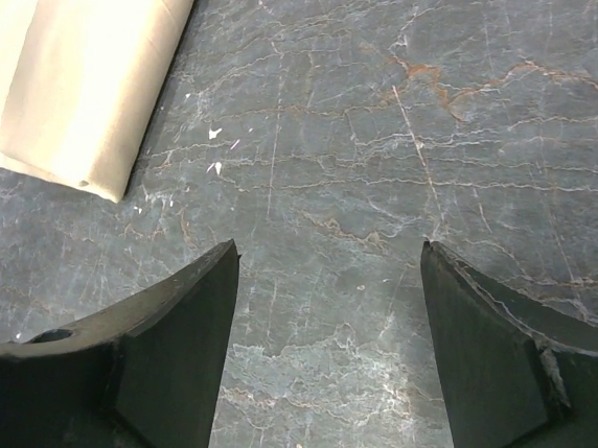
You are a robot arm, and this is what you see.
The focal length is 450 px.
would 0.32 m of forward travel leave the gripper short of the cloth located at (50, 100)

no

Say whether the arm needs to shift left or right to align with the cloth.

left

